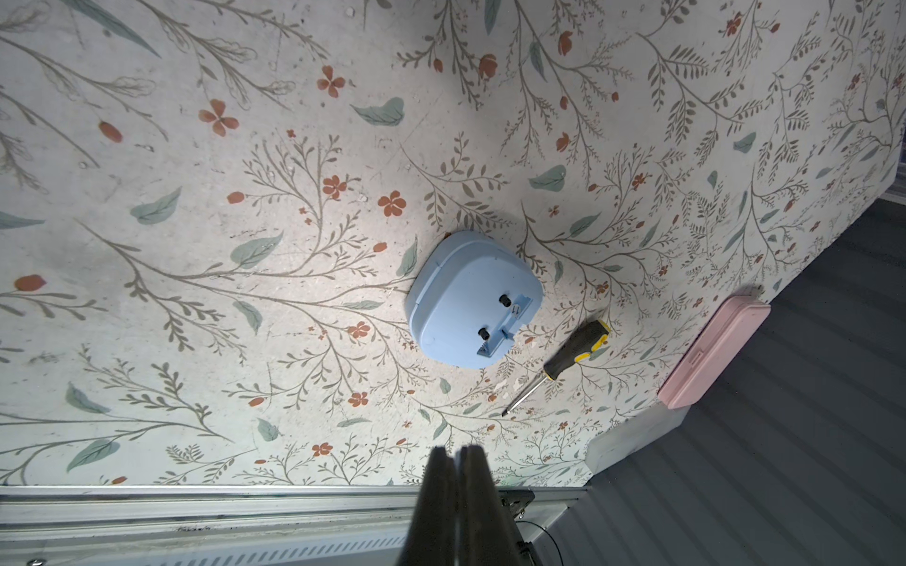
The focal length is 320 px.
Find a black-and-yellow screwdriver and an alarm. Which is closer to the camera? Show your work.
Black-and-yellow screwdriver: at (563, 360), depth ~ 34.9 cm
Alarm: at (473, 298), depth ~ 21.5 cm
Compare the depths: 21.5 < 34.9
Closer to the camera: alarm
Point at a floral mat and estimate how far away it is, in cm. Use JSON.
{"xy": [245, 245], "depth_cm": 18.0}
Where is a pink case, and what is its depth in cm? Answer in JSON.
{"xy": [713, 353], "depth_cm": 47.4}
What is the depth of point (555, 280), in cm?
29.8
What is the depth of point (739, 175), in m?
0.323
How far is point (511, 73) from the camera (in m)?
0.189
